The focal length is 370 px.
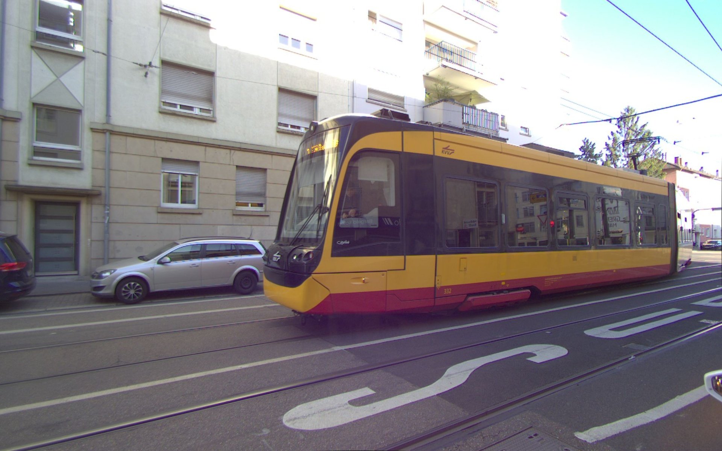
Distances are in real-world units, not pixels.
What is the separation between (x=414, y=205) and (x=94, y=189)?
1053cm

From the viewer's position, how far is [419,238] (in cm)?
609

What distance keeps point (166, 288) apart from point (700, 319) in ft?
37.1

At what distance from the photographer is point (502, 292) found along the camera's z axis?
7.18m

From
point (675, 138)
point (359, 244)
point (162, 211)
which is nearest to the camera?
point (359, 244)

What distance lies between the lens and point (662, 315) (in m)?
6.80

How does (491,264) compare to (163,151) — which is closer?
(491,264)

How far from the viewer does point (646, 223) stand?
12.0 m

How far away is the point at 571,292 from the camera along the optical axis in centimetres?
941

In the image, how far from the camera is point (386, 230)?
229 inches

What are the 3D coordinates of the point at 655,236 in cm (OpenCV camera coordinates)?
(915, 25, 1160)

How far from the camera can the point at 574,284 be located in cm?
894

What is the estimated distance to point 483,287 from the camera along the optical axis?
6.84m

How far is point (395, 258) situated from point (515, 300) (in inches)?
151

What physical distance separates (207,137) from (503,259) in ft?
36.0

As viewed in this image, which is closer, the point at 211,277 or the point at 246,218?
the point at 211,277

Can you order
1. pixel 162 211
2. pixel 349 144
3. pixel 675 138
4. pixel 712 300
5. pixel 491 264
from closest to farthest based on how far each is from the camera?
pixel 349 144 → pixel 491 264 → pixel 712 300 → pixel 162 211 → pixel 675 138

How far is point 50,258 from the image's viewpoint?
1138cm

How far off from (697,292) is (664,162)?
64.2 metres

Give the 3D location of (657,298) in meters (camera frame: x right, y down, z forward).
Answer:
(6.95, 1.60, 8.75)

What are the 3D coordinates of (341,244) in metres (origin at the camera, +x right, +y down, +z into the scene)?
(-0.33, 0.23, 5.56)

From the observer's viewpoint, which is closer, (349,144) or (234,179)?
(349,144)

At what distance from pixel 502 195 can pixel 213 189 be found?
1030 cm
